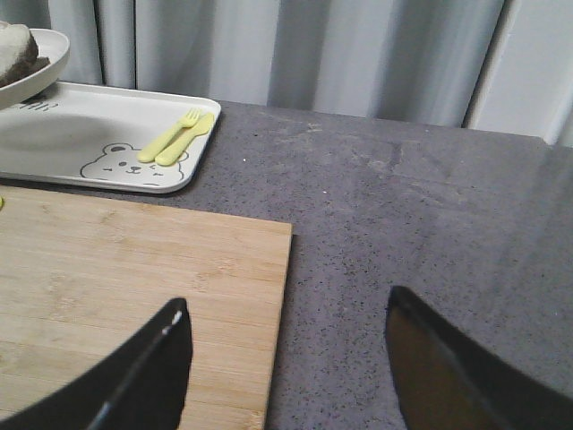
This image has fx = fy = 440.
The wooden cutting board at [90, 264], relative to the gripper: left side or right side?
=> The lateral correction needed for the wooden cutting board is to the left.
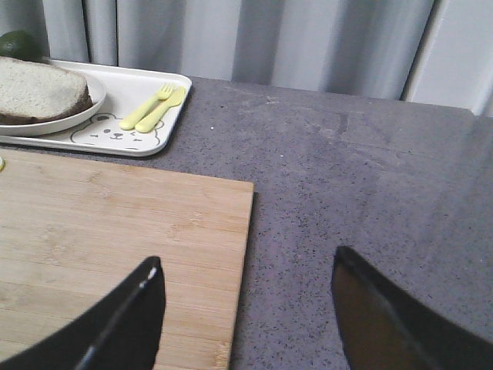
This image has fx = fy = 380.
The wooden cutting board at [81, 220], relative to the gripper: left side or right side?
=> The lateral correction needed for the wooden cutting board is to the left.
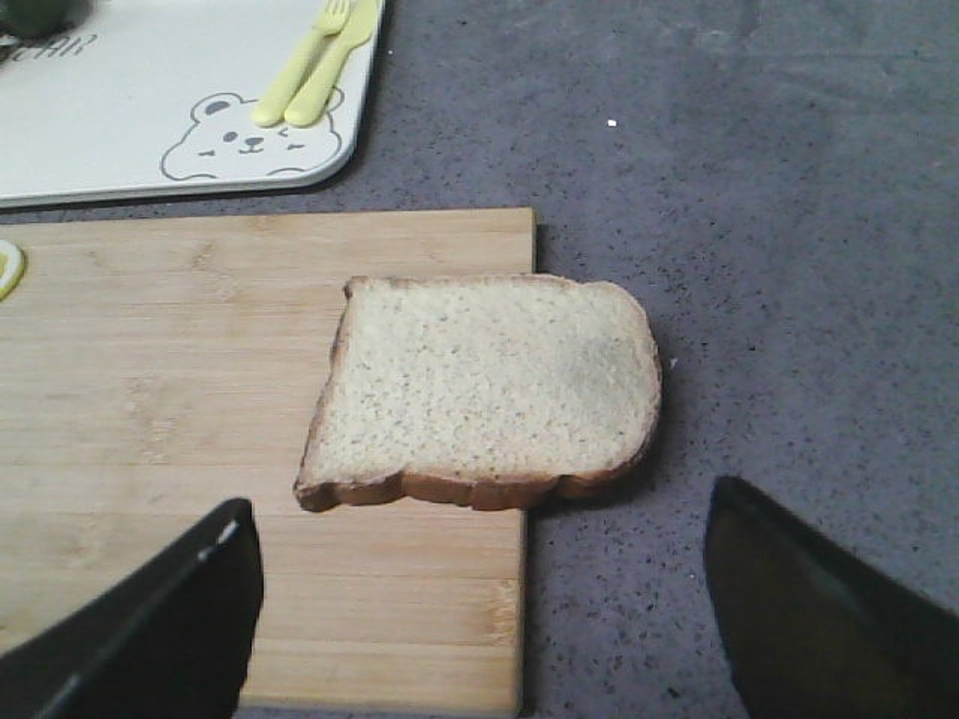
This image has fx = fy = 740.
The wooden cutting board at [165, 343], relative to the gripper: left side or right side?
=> The lateral correction needed for the wooden cutting board is to the left.
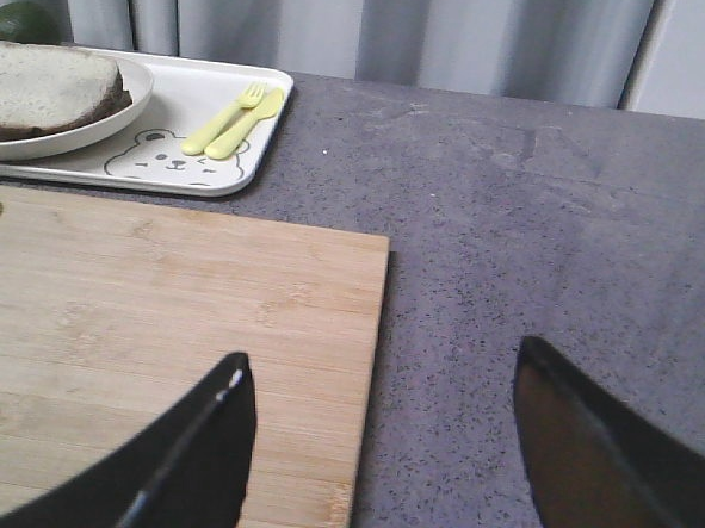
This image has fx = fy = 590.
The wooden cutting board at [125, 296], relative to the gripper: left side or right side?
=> The lateral correction needed for the wooden cutting board is to the left.
